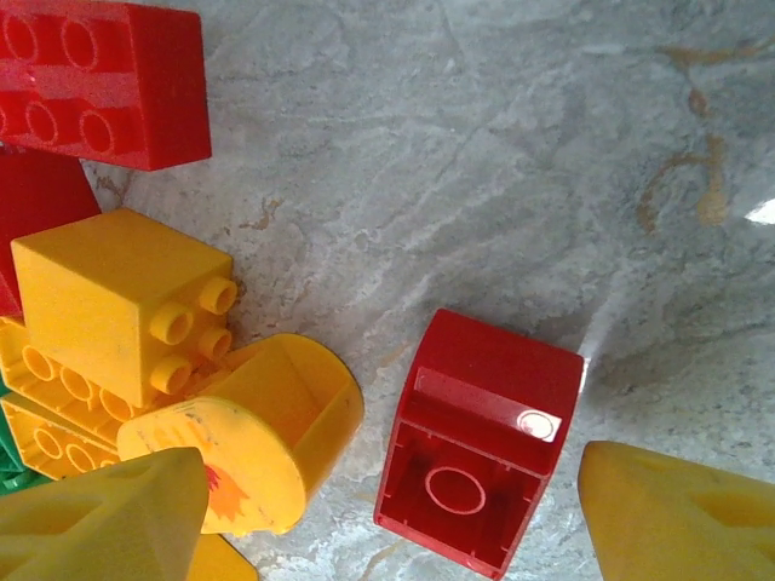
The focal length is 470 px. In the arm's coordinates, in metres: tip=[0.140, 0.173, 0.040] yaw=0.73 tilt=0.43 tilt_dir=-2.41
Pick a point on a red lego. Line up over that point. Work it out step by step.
Red lego: pixel (488, 398)
Going straight down, the gripper lands at: (406, 450)
Gap right in the image ≈ 0.015 m
Gap up in the image ≈ 0.016 m
Image right, in the arm's axes = (cos(yaw), sin(yaw)) = (cos(0.73), sin(0.73)) = (0.745, 0.667)
Image up, in the arm's axes = (-sin(yaw), cos(yaw)) = (-0.667, 0.745)
Move = gap right * image right + gap up * image up = 0.015 * (0.745, 0.667) + 0.016 * (-0.667, 0.745) = (0.001, 0.022) m
Target = tip + move = (0.140, 0.173) + (0.001, 0.022) = (0.141, 0.195) m
Distance to move = sqrt(0.001^2 + 0.022^2) = 0.022 m
Lined up before the move (within 0.02 m)? 0.022 >= 0.02, so no
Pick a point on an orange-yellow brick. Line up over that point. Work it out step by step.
Orange-yellow brick: pixel (127, 297)
Going straight down, the gripper lands at: (406, 450)
Gap right in the image ≈ -0.062 m
Gap up in the image ≈ 0.028 m
Image right, in the arm's axes = (cos(yaw), sin(yaw)) = (cos(0.73), sin(0.73)) = (0.745, 0.667)
Image up, in the arm's axes = (-sin(yaw), cos(yaw)) = (-0.667, 0.745)
Move = gap right * image right + gap up * image up = -0.062 * (0.745, 0.667) + 0.028 * (-0.667, 0.745) = (-0.065, -0.020) m
Target = tip + move = (0.140, 0.173) + (-0.065, -0.020) = (0.075, 0.153) m
Distance to move = sqrt((-0.065)^2 + (-0.020)^2) = 0.068 m
Lined up before the move (within 0.02 m)? 0.068 >= 0.02, so no
